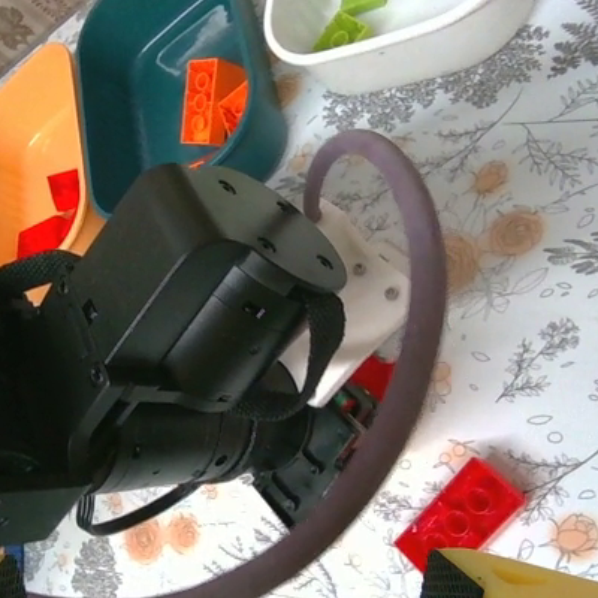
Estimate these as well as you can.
Q: Should the gripper move right or left so that it ends up farther from the white rounded-rectangular plastic bowl @ 426,38?
A: left
Q: The white rounded-rectangular plastic bowl @ 426,38 is fixed in place; which horizontal direction should the orange lego @ 214,79 be shifted to reach it?
A: right
